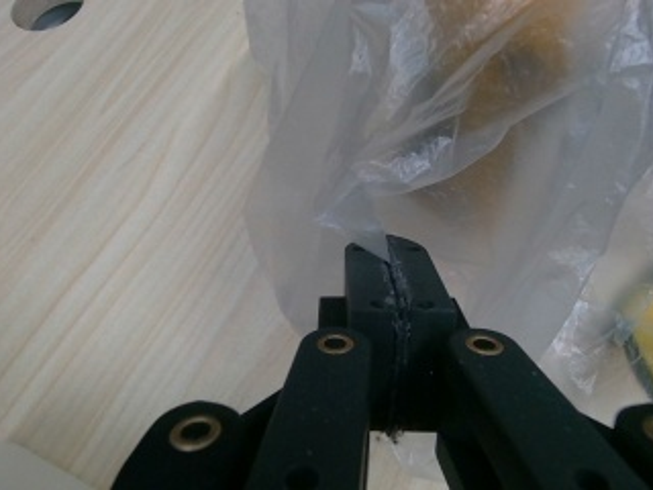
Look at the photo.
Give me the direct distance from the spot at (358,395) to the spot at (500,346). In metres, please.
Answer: 0.028m
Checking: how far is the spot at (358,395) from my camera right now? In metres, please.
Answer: 0.062m
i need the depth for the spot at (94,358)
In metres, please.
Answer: 0.206m
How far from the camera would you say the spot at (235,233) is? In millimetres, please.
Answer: 224mm
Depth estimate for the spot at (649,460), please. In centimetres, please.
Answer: 5.2cm
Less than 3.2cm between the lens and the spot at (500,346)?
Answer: Nope
